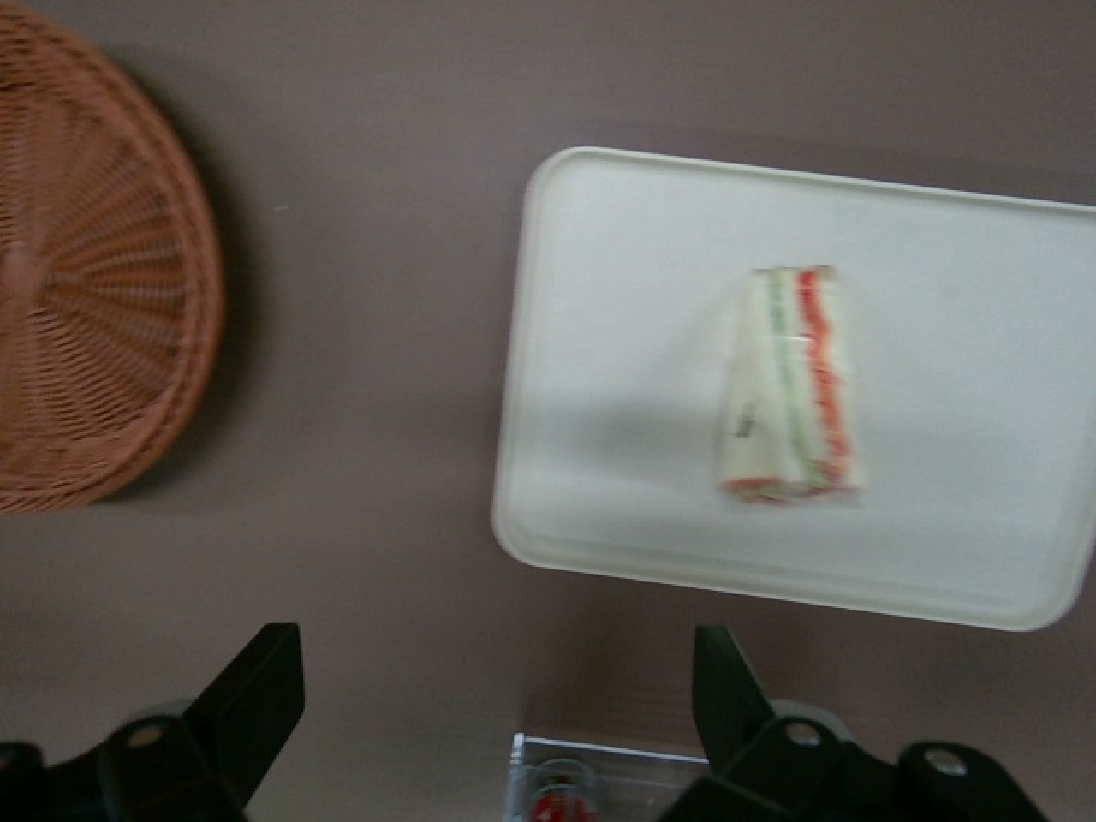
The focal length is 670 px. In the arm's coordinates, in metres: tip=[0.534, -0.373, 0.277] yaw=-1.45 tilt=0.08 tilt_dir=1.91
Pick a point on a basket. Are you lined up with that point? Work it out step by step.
Basket: pixel (112, 298)
Where the gripper would land: (562, 424)
Offset right in the picture ≈ -0.286 m
Offset up in the picture ≈ 0.085 m
Picture right, in the arm's axes = (cos(yaw), sin(yaw)) = (cos(-1.45), sin(-1.45)) = (0.121, -0.993)
Picture up, in the arm's axes = (-sin(yaw), cos(yaw)) = (0.993, 0.121)
Move = offset right * picture right + offset up * picture up = -0.286 * (0.121, -0.993) + 0.085 * (0.993, 0.121) = (0.050, 0.294) m
Goal = tip + move = (0.534, -0.373) + (0.050, 0.294) = (0.584, -0.079) m
Distance to move = sqrt(0.050^2 + 0.294^2) = 0.298 m
Lined up (within 0.02 m)? 0.298 >= 0.02, so no
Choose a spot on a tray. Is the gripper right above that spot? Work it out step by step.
Tray: pixel (968, 530)
Where the gripper would land: (562, 424)
Offset right in the picture ≈ 0.262 m
Offset up in the picture ≈ -0.069 m
Picture right, in the arm's axes = (cos(yaw), sin(yaw)) = (cos(-1.45), sin(-1.45)) = (0.121, -0.993)
Picture up, in the arm's axes = (-sin(yaw), cos(yaw)) = (0.993, 0.121)
Move = offset right * picture right + offset up * picture up = 0.262 * (0.121, -0.993) + (-0.069) * (0.993, 0.121) = (-0.037, -0.269) m
Goal = tip + move = (0.534, -0.373) + (-0.037, -0.269) = (0.497, -0.642) m
Distance to move = sqrt((-0.037)^2 + (-0.269)^2) = 0.272 m
Lined up (within 0.02 m)? 0.272 >= 0.02, so no
